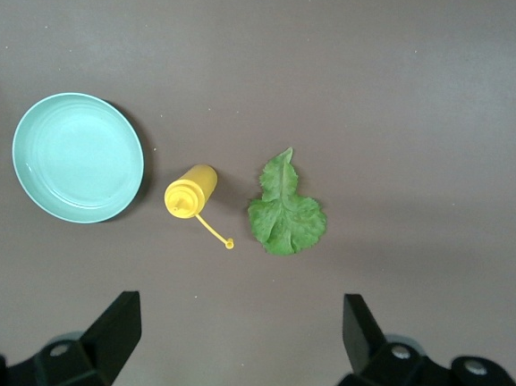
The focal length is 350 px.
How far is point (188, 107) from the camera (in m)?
0.525
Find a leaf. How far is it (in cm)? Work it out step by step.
Pixel: (288, 221)
Opposite edges: (263, 172), (301, 249)
Apparent size = sqrt((301 - 263)^2 + (249 - 172)^2) = 86 px
Real size ≈ 14.1 cm
Distance = focal length * real size / apparent size = 350 * 14.1 / 86 = 57.4 cm
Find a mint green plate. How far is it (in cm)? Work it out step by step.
Pixel: (78, 151)
Opposite edges: (29, 109), (126, 206)
Apparent size = sqrt((126 - 29)^2 + (206 - 109)^2) = 137 px
Real size ≈ 19.9 cm
Distance = focal length * real size / apparent size = 350 * 19.9 / 137 = 50.8 cm
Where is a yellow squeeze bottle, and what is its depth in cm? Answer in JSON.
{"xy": [187, 196], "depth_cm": 39.6}
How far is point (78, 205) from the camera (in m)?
0.547
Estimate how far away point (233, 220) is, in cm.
55.8
